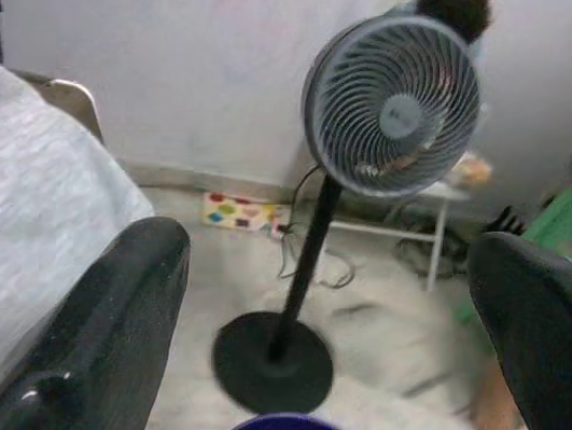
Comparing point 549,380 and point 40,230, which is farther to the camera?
point 40,230

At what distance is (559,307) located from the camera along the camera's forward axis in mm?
68

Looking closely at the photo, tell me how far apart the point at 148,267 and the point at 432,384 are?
3.844 feet

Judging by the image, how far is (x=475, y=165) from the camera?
1.15m

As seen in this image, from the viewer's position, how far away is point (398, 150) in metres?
0.63

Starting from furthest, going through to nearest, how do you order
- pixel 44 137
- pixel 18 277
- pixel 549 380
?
pixel 44 137 > pixel 18 277 > pixel 549 380

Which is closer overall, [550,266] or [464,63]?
[550,266]

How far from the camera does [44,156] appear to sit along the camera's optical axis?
22.1 centimetres

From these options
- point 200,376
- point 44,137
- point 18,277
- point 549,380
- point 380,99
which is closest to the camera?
point 549,380

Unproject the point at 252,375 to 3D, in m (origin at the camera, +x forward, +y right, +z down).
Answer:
(0.954, -0.072, 0.351)

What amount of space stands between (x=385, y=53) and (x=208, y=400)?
2.414 feet

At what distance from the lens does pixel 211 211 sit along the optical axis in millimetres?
1419

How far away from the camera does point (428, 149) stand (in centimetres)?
63.2

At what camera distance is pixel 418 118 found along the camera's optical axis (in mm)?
607

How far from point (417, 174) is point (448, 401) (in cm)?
70.1

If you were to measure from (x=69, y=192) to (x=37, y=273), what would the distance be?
0.05 meters

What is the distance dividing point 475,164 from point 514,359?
1180mm

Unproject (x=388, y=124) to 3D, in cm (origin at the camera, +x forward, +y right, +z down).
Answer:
(60.2, 14.1, -12.4)

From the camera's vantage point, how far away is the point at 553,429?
0.07 metres

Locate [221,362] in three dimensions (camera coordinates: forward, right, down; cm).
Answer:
(96.3, -14.1, 32.5)

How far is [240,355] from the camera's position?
99.0cm

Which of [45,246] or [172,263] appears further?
[45,246]

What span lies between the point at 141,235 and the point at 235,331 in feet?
3.27
